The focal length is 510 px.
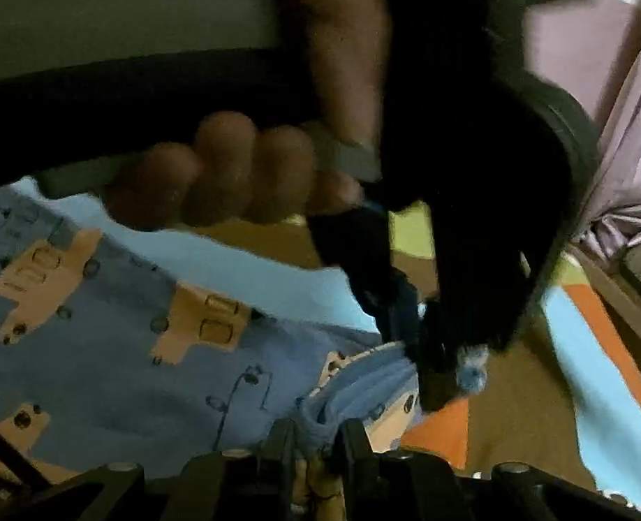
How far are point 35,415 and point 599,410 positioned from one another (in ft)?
0.91

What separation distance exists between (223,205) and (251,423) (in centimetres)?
12.5

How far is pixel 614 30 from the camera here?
0.51 metres

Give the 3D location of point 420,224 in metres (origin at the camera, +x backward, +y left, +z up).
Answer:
(-0.422, -0.080, 0.030)

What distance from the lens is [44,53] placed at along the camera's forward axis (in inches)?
2.70

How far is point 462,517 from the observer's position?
0.230 feet

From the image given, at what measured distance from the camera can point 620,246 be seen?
22.12 inches

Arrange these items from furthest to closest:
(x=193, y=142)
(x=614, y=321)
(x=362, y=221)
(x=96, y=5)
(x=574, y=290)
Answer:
(x=614, y=321)
(x=574, y=290)
(x=362, y=221)
(x=193, y=142)
(x=96, y=5)

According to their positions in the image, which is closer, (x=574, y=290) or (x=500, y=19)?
(x=500, y=19)

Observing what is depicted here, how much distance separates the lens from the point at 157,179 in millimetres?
91

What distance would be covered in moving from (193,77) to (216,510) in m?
0.07

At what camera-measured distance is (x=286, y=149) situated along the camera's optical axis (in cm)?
10.7

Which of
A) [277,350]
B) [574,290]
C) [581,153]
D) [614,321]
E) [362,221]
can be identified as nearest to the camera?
[581,153]

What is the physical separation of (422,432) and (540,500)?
170mm

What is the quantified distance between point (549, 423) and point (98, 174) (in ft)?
0.84

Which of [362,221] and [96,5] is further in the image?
[362,221]

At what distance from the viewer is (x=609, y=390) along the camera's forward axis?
0.26 m

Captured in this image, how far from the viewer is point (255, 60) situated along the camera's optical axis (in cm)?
9.6

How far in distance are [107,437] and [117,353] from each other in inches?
1.91

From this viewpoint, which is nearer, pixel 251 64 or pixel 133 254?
pixel 251 64

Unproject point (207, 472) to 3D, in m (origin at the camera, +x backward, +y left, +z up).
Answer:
(-0.086, 0.020, -0.037)

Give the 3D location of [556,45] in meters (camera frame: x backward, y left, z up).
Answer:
(-0.519, -0.264, 0.248)

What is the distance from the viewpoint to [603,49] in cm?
52.2
